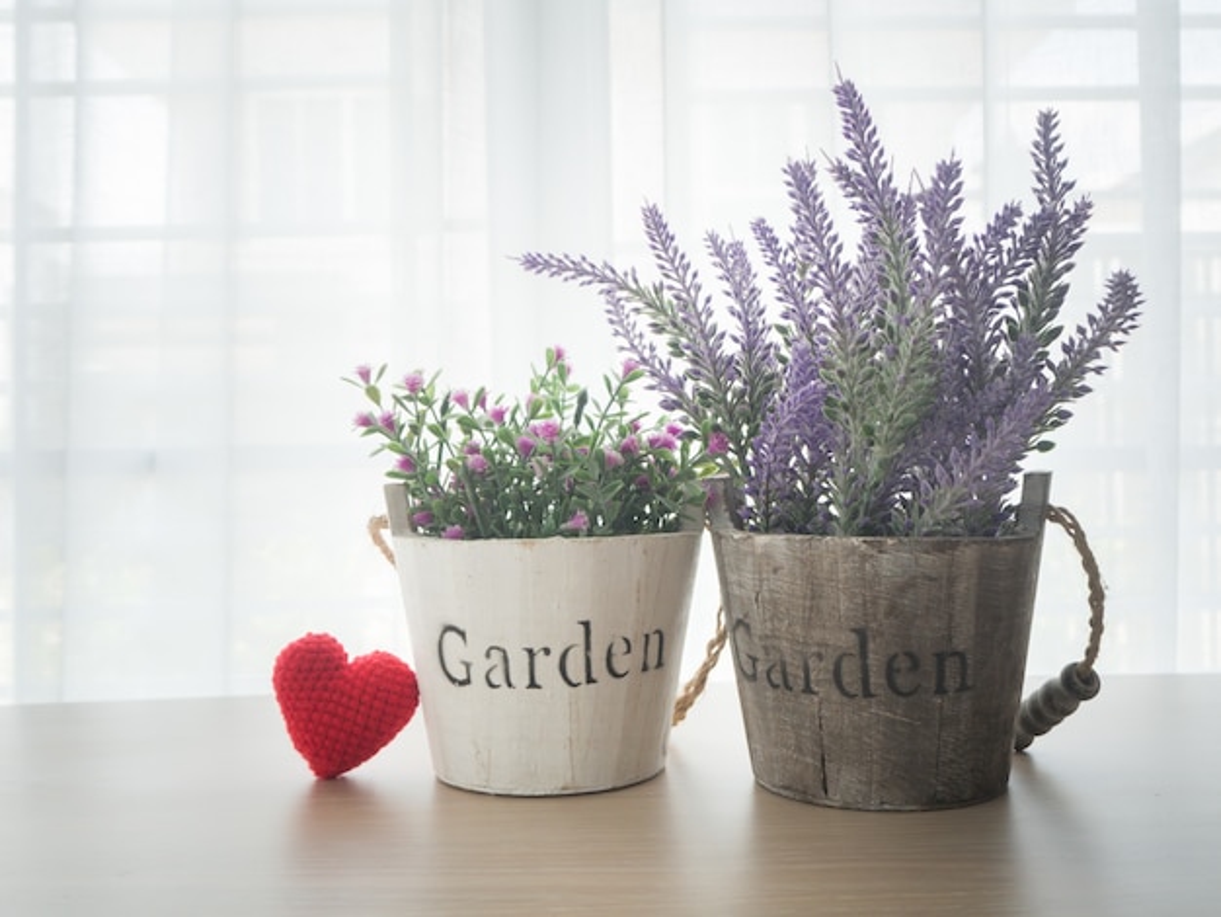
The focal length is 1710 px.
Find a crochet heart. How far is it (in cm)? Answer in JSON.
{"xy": [342, 701], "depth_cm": 76.1}
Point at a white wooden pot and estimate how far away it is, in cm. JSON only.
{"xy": [547, 652], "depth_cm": 72.3}
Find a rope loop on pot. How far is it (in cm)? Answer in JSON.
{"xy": [1075, 672], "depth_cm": 76.7}
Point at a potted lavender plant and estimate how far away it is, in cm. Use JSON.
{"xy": [874, 457], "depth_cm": 68.5}
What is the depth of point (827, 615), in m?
0.690
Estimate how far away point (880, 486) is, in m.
0.694
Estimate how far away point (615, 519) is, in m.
0.744
